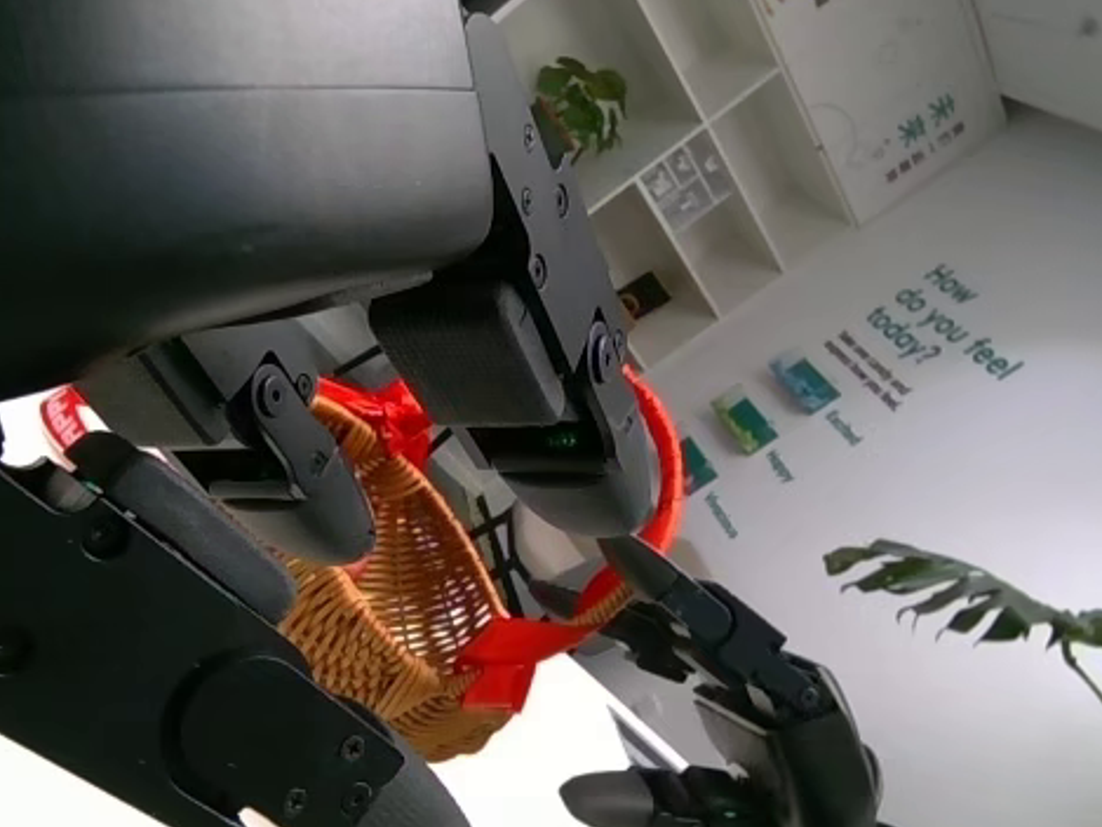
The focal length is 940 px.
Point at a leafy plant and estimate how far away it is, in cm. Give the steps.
Position in the image: (583, 97)
Edges: (565, 57), (610, 148)
Size in the image = √((610 − 565)² + (148 − 57)²) = 102 px
Actual size ≈ 38.7 cm
Depth = focal length × actual size ÷ size in the image = 940 × 38.7 ÷ 102 = 356.6 cm
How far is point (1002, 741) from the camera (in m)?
2.498
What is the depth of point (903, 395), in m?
3.269
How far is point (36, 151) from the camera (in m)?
0.060
